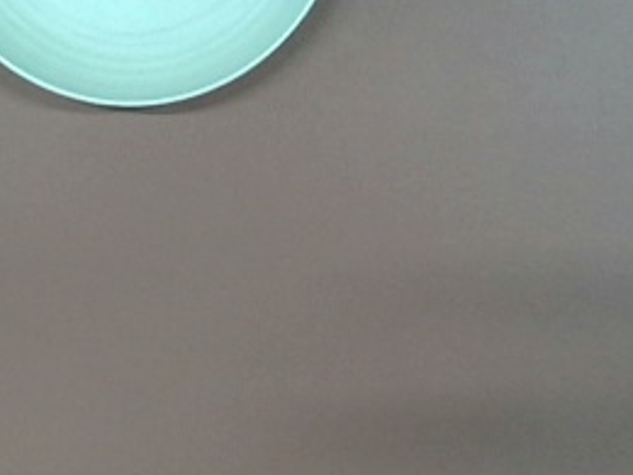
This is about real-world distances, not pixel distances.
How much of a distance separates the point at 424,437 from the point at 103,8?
314 millimetres

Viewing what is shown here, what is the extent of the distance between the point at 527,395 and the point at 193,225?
227 mm

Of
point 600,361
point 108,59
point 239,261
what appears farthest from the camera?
point 600,361

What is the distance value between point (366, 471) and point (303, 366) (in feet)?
0.259

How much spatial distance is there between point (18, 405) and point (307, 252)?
195 millimetres

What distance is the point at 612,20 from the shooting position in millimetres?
554

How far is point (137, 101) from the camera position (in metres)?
0.512

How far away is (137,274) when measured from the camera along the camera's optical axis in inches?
21.24

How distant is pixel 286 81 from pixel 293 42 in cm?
2.1

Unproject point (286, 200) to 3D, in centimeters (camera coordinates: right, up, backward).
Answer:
(-1.9, 2.0, -54.5)

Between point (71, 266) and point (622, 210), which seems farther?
point (622, 210)

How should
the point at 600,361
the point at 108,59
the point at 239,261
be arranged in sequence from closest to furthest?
the point at 108,59 < the point at 239,261 < the point at 600,361

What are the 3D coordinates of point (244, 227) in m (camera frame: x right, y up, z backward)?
(-0.042, 0.005, -0.544)

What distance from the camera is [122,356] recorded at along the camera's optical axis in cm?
54.6

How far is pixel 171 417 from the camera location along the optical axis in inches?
21.93

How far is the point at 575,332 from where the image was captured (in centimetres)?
58.2

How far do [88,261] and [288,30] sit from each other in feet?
0.560

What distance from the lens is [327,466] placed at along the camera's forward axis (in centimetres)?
57.6

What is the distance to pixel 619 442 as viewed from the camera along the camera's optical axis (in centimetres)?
59.8

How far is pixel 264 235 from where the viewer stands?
1.792 feet

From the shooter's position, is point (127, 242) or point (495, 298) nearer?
point (127, 242)

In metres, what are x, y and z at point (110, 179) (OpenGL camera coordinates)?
(-0.117, 0.033, -0.528)

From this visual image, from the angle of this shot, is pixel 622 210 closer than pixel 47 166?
No
